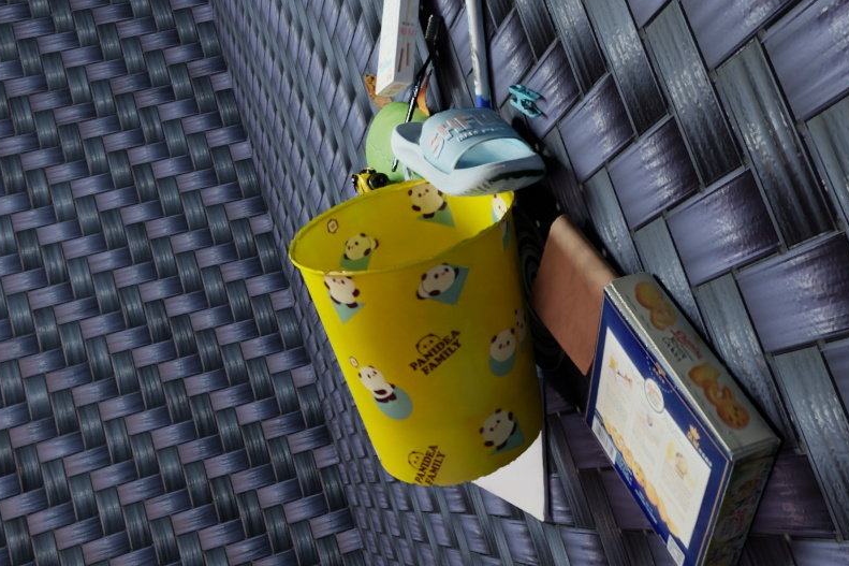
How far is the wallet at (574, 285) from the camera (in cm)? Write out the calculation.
Edge pixels: (563, 215), (585, 375)
Real size across the view ≈ 14.7 cm
Size in the image = √((585 − 563)² + (375 − 215)²) = 162 px
Focal length ≈ 980 px
Depth = focal length × real size / size in the image = 980 × 14.7 / 162 = 88.9 cm
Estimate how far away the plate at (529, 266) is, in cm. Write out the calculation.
Edge pixels: (529, 215), (549, 370)
Real size across the view ≈ 16.3 cm
Size in the image = √((549 − 529)² + (370 − 215)²) = 156 px
Depth = focal length × real size / size in the image = 980 × 16.3 / 156 = 102.4 cm
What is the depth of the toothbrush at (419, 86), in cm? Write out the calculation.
Edge pixels: (428, 13), (407, 179)
Real size across the view ≈ 19.3 cm
Size in the image = √((428 − 407)² + (179 − 13)²) = 167 px
Depth = focal length × real size / size in the image = 980 × 19.3 / 167 = 113.3 cm
